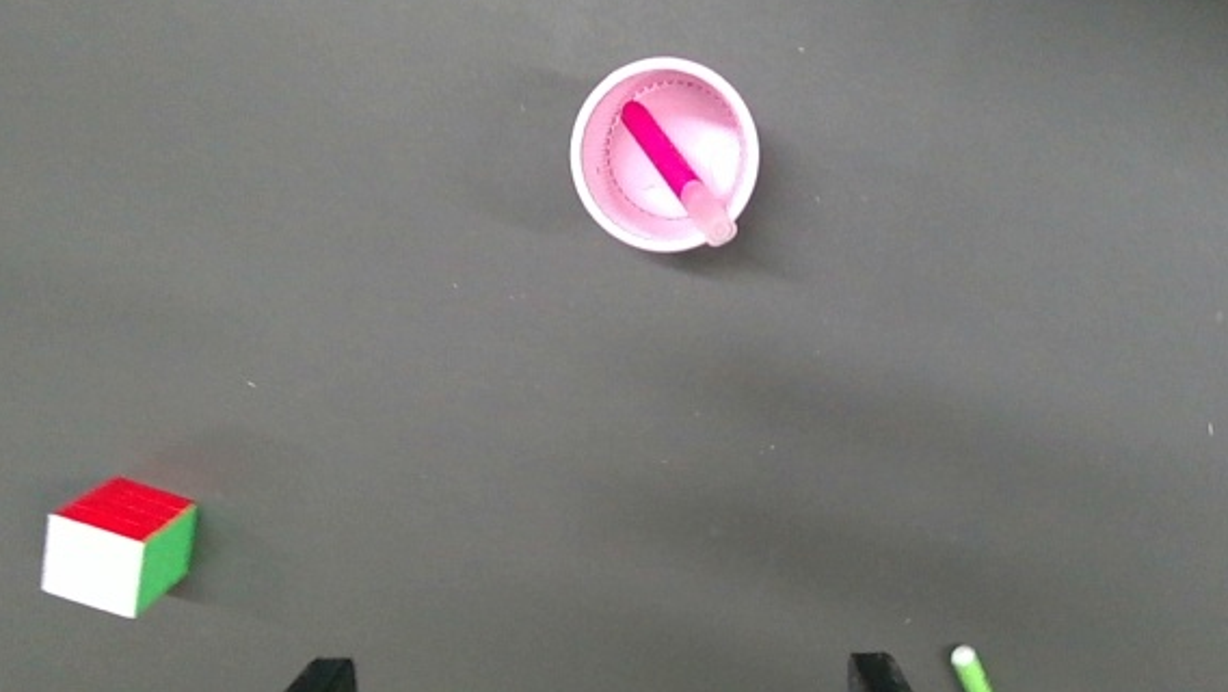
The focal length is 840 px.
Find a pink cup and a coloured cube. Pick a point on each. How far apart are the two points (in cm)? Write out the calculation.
Pink cup: at (699, 109), depth ≈ 45.3 cm
Coloured cube: at (117, 552), depth ≈ 52.4 cm
Difference in the image plane ≈ 44.4 cm
Depth difference = 52.4 - 45.3 = 7.1 cm
Total distance = √(difference in the image plane² + depth difference²) = √(44.4² + 7.1²) = 45.0 cm
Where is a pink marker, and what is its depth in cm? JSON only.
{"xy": [703, 206], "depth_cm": 40.4}
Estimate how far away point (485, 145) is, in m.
0.494
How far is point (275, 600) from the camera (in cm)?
59.7
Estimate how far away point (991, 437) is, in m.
0.526
